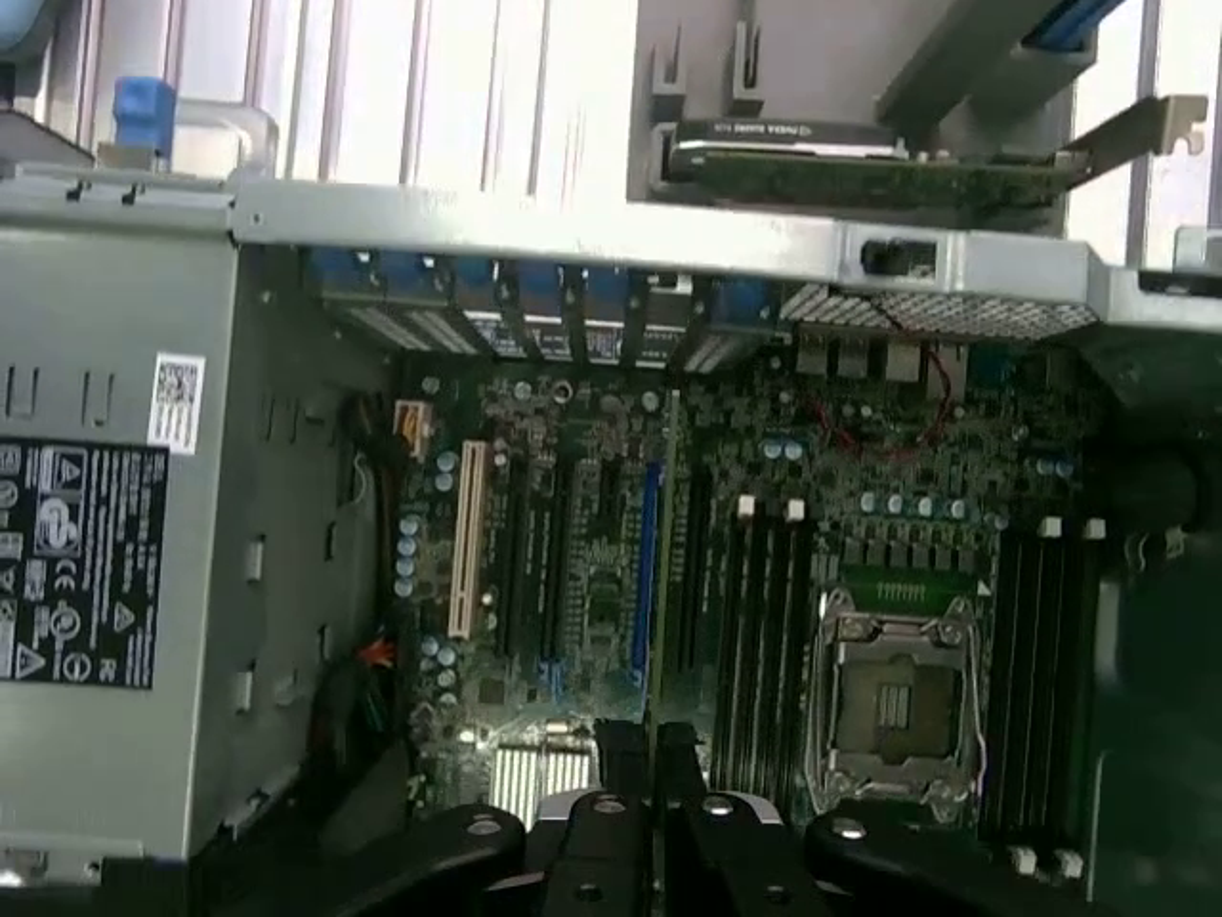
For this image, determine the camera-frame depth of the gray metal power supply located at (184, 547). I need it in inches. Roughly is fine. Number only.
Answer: 8
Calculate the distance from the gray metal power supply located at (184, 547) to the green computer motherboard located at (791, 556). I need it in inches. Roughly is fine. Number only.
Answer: 10
